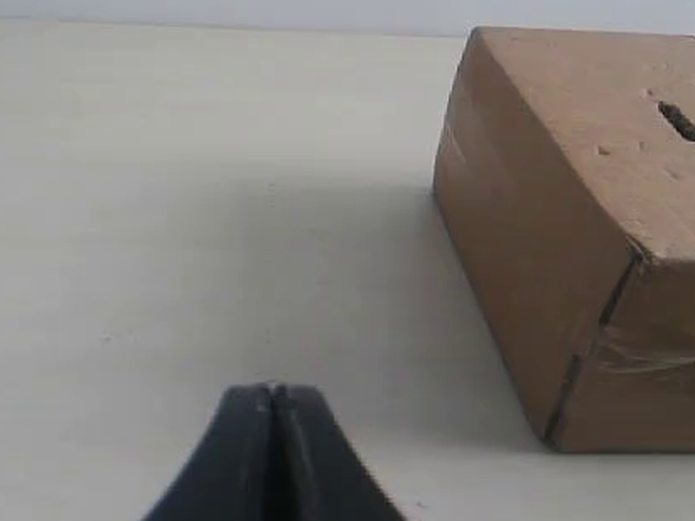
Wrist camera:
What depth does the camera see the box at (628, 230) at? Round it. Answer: approx. 30 centimetres
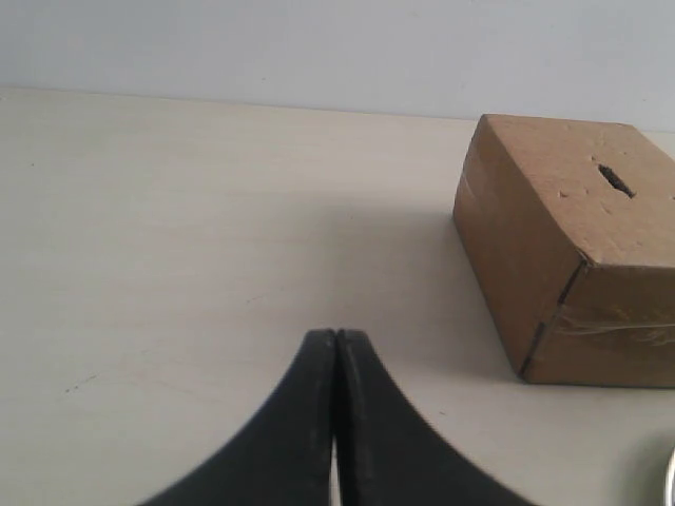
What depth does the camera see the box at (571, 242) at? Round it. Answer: approx. 29 centimetres
